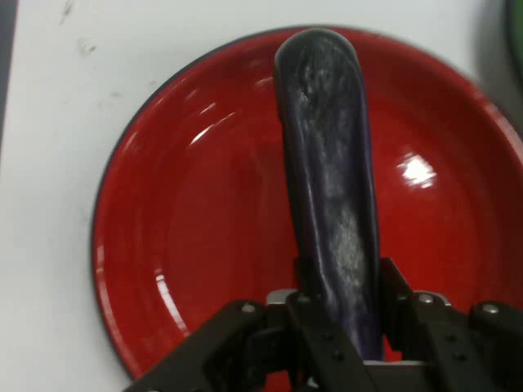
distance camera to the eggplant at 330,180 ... 17.3 cm.
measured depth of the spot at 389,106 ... 29.2 cm.
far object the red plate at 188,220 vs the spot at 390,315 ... The red plate at 188,220.
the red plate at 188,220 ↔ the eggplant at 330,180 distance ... 15.2 cm.
